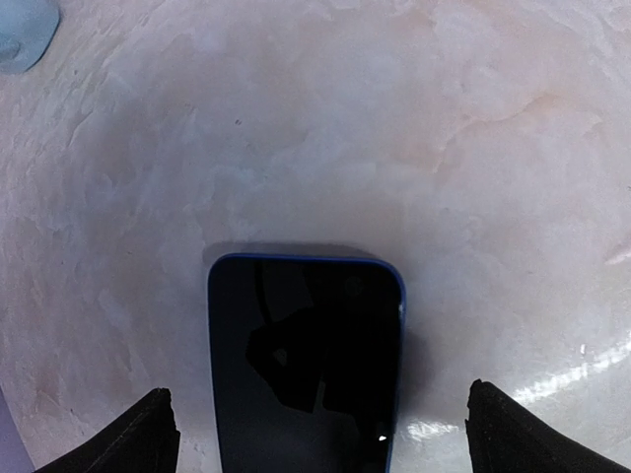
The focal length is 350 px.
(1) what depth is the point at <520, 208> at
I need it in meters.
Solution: The point at <520, 208> appears at a camera distance of 0.107 meters.
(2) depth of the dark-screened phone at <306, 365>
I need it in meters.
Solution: The dark-screened phone at <306, 365> has a depth from the camera of 0.115 meters.
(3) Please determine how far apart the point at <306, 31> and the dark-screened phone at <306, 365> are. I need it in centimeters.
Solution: The Euclidean distance from the point at <306, 31> to the dark-screened phone at <306, 365> measures 13.0 centimeters.
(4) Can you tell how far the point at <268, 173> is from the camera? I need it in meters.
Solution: The estimated depth of the point at <268, 173> from the camera is 0.130 meters.
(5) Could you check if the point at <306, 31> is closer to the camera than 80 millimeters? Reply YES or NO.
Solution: NO
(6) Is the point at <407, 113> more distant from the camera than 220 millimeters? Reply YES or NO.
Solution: NO
